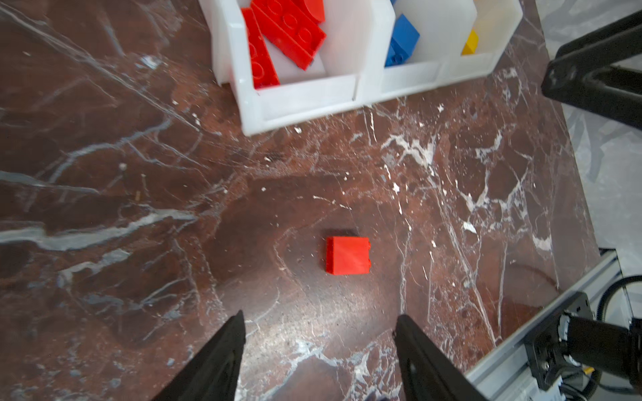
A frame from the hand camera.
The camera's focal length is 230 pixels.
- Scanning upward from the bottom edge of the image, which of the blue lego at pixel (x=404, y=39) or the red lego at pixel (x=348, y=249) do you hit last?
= the blue lego
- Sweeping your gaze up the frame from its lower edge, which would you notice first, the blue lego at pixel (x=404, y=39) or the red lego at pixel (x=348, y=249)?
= the red lego
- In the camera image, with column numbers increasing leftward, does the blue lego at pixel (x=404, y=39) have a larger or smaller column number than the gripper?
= smaller
